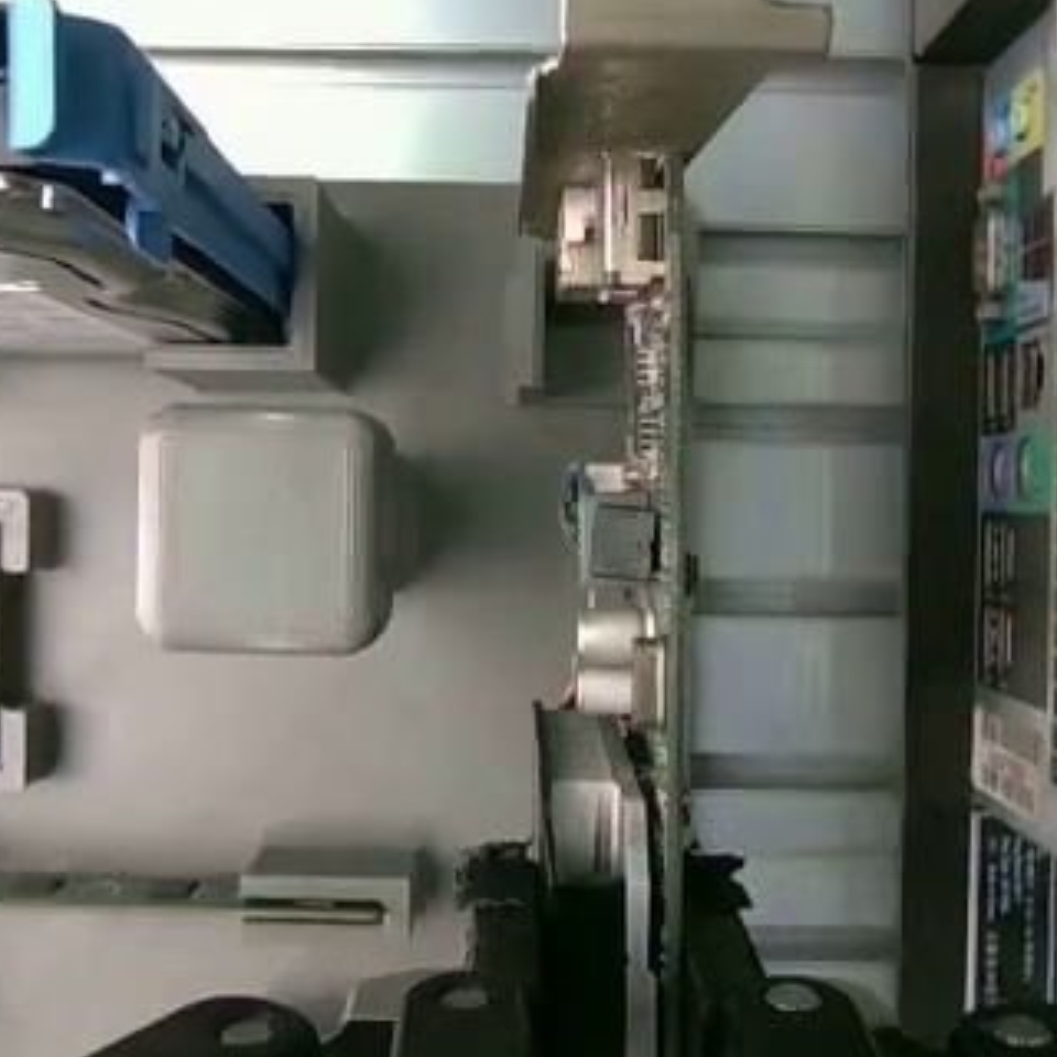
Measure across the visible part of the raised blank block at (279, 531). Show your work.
Actual size ≈ 3.0 cm
Opposite edges: (279, 398), (279, 655)
Apparent size = 655 - 398 = 257 px
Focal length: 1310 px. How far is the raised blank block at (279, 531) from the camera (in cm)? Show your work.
Depth = focal length · actual size / apparent size = 1310 · 3.0 / 257 = 15.3 cm
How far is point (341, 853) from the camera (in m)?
0.287
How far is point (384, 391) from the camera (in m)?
0.289
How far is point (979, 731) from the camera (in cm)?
27.3
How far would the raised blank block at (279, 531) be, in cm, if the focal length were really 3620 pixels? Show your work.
Depth = focal length · actual size / apparent size = 3620 · 3.0 / 257 = 42.3 cm
